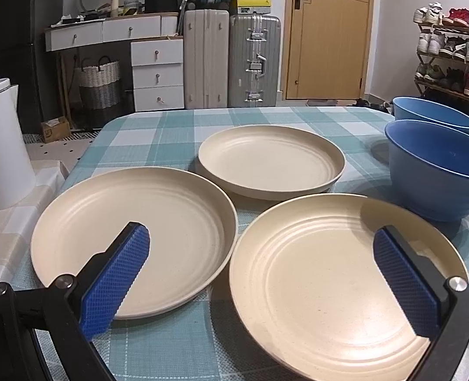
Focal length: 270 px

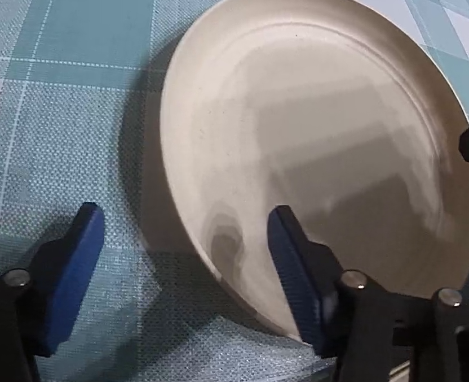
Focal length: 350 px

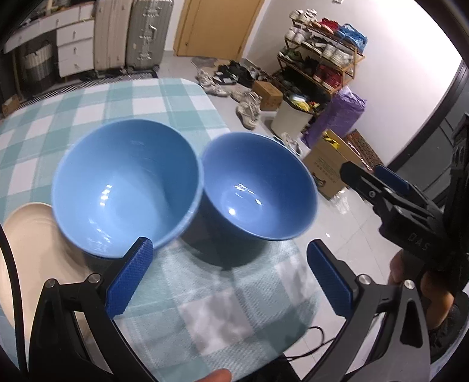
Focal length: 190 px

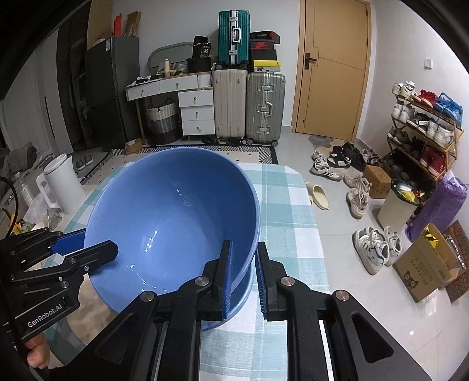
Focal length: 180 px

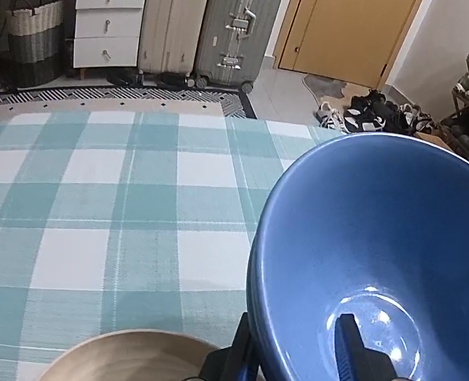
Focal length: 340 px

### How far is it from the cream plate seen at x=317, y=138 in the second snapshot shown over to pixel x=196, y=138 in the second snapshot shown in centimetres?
approximately 7.2 centimetres

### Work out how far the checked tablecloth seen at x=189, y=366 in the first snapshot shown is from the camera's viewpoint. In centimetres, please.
approximately 16.6 centimetres

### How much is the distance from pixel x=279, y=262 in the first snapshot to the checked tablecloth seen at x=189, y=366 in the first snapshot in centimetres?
approximately 12.7 centimetres

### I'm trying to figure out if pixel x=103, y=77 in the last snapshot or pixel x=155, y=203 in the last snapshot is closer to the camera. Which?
pixel x=155, y=203 in the last snapshot

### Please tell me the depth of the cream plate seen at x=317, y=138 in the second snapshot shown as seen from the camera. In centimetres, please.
approximately 19.4 centimetres

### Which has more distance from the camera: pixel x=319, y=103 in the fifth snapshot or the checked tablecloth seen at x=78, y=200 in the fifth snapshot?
pixel x=319, y=103 in the fifth snapshot

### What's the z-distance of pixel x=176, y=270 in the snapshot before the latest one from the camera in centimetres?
approximately 18.0 centimetres

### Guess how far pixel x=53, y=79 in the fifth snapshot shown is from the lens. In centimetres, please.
approximately 183.5 centimetres

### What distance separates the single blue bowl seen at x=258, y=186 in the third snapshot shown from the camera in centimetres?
approximately 37.0 centimetres

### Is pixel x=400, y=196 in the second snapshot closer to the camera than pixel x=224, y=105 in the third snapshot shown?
yep

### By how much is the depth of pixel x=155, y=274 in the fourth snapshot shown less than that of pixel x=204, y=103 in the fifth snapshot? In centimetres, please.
164.1 centimetres

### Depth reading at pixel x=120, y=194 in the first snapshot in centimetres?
approximately 32.4 centimetres

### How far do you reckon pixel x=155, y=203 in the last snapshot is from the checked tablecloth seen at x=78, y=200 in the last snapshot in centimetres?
approximately 11.4 centimetres

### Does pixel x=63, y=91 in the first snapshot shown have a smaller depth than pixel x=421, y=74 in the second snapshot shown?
nope

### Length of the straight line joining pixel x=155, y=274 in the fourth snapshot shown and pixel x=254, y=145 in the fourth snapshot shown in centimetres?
approximately 189.5 centimetres

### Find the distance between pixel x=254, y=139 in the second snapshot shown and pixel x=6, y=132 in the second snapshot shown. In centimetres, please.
approximately 13.1 centimetres

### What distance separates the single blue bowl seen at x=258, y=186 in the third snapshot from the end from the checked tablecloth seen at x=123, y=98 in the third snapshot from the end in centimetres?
approximately 48.8 centimetres

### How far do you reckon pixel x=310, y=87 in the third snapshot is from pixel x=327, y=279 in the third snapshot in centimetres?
approximately 206.7 centimetres

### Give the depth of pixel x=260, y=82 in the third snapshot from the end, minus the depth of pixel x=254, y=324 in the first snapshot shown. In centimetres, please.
150.7 centimetres

